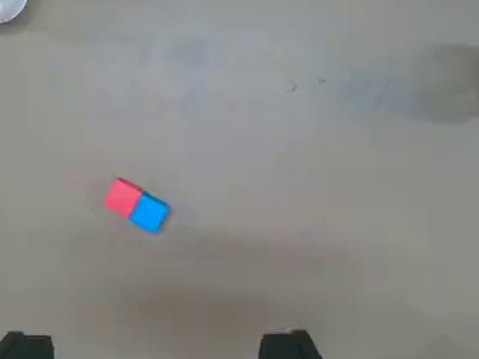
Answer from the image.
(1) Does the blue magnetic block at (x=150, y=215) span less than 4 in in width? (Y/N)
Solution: Y
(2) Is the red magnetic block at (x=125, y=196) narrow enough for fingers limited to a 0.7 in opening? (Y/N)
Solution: N
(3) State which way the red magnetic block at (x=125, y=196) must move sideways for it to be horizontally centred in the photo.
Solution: right
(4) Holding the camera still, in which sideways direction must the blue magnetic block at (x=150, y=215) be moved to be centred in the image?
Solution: right
